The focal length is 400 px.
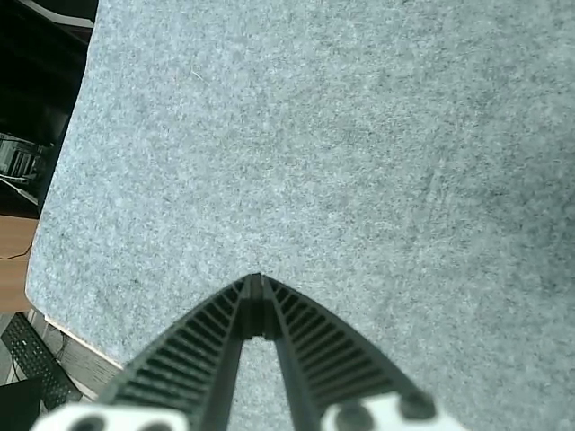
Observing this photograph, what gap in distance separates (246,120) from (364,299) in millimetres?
181

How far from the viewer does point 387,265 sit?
0.297 meters

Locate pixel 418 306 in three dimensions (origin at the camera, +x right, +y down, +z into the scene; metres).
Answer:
(0.093, 0.064, 0.286)

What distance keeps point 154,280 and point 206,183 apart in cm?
10.1

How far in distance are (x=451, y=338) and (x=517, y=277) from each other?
5.9cm

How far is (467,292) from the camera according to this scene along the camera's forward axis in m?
0.275

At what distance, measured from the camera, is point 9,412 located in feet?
3.858

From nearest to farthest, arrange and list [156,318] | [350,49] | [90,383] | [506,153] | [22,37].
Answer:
[506,153] → [350,49] → [156,318] → [22,37] → [90,383]

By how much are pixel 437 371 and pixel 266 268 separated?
0.478 feet

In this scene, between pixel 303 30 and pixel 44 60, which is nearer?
pixel 303 30

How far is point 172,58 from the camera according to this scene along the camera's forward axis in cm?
39.3

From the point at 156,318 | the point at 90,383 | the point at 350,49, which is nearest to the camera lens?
the point at 350,49

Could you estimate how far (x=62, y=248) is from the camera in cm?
42.0

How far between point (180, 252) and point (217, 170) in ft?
0.269

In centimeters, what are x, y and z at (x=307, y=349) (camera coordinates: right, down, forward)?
(0.5, 3.2, 9.7)

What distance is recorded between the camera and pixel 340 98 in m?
0.323

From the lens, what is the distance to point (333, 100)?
1.067 feet

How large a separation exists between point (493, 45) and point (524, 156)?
0.082m

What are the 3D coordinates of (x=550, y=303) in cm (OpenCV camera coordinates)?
(16.7, 5.5, 25.7)

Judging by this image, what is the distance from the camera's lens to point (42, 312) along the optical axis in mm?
420

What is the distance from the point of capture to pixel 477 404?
0.263m

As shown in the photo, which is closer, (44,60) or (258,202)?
(258,202)
